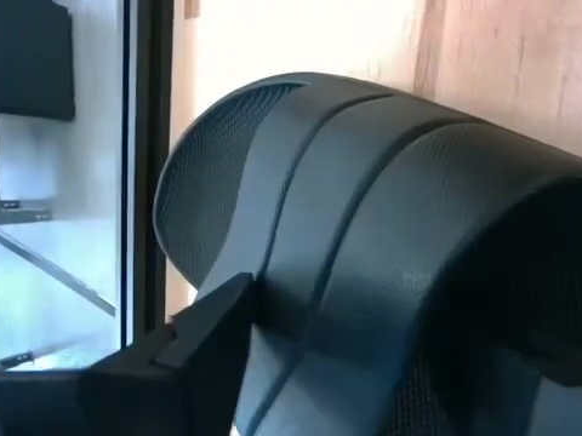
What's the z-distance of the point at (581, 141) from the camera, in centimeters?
10.7 cm
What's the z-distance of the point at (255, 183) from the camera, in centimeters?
11.5 cm
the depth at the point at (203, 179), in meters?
0.155 m
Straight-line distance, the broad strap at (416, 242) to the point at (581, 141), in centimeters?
6.8 cm
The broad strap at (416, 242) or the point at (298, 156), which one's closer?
the broad strap at (416, 242)
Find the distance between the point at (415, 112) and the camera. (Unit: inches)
3.9 in
